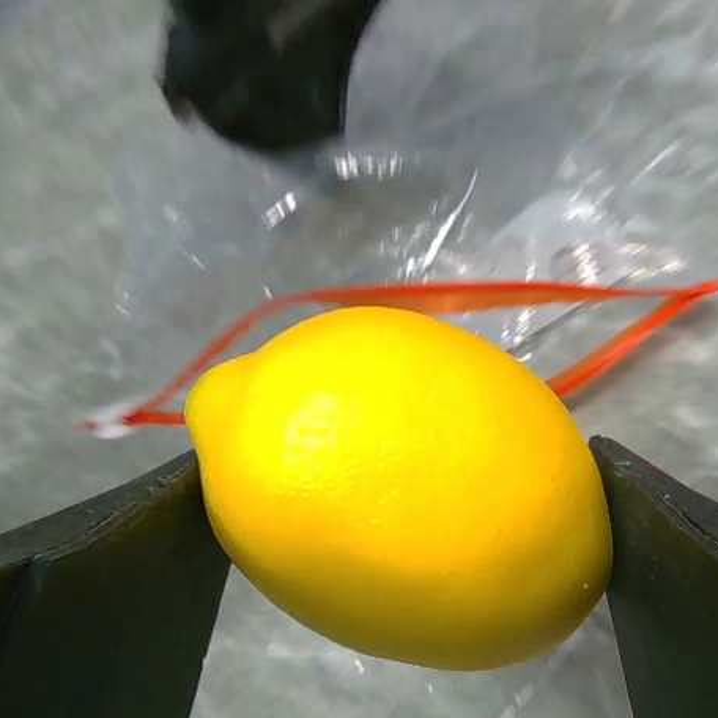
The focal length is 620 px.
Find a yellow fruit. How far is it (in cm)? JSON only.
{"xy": [402, 484], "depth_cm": 9.9}
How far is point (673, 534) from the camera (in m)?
0.095
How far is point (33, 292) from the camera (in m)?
0.339
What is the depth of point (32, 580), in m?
0.071
